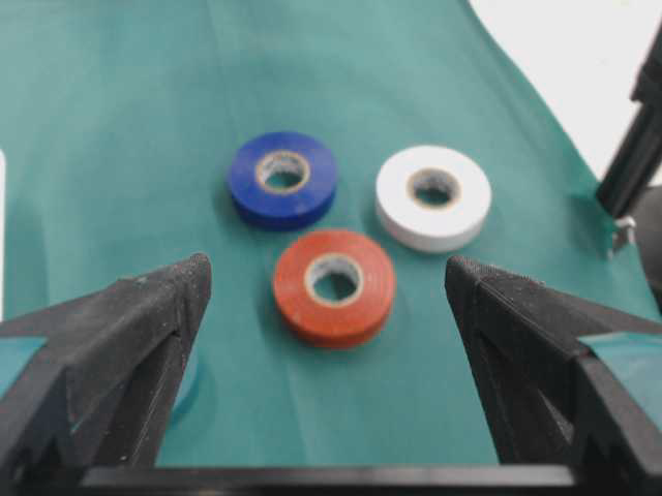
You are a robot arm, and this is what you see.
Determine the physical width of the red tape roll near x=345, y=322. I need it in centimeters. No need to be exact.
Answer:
7 cm
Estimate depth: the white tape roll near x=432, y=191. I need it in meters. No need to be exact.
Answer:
0.47 m
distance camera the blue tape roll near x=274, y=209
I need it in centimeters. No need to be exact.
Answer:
44 cm
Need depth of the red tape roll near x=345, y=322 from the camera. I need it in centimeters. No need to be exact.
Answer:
39 cm
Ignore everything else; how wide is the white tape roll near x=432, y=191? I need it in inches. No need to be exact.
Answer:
3 in
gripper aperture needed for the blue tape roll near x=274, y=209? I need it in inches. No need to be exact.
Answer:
3 in
